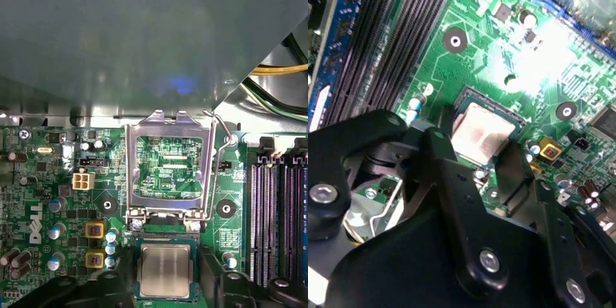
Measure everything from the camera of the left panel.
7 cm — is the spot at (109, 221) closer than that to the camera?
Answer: no
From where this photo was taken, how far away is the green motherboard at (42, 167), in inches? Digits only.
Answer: 6.5
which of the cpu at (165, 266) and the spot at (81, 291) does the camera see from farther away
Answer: cpu at (165, 266)
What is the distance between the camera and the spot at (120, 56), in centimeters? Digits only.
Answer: 7.7
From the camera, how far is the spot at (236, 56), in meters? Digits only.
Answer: 0.074
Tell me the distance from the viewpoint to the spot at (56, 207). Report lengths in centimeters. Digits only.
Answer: 15.6
